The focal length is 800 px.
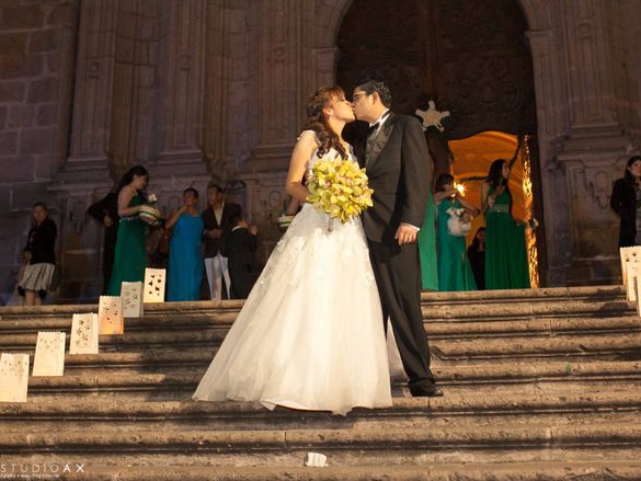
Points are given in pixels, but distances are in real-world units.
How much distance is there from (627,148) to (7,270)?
9.74 metres

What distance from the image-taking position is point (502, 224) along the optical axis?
1028cm

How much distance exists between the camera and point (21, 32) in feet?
45.6

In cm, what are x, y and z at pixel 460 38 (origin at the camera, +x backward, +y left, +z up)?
(-1331, -236, 339)

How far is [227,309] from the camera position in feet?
24.6

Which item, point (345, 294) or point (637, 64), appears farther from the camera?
point (637, 64)

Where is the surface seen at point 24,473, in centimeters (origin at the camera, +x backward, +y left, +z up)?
(-459, 170, -134)

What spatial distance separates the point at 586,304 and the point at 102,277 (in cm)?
786

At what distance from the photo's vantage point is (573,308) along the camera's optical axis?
6.76 m

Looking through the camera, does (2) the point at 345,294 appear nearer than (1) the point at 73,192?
Yes

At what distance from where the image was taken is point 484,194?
10.3 meters

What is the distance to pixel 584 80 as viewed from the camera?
12.0m

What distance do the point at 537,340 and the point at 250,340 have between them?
2344 millimetres

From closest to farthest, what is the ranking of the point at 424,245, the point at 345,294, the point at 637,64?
the point at 345,294 < the point at 424,245 < the point at 637,64

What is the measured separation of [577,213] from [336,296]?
24.3ft

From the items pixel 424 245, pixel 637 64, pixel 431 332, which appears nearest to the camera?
pixel 431 332

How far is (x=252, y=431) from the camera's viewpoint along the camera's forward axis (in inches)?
186

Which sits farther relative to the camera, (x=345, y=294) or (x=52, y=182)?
(x=52, y=182)

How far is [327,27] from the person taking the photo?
13.2 m

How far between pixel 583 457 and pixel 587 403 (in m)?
0.52

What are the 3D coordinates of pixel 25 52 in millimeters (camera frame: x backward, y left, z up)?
(-13805, 5094, 3258)

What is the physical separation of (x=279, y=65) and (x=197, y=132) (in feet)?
5.66

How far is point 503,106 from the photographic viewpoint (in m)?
12.9
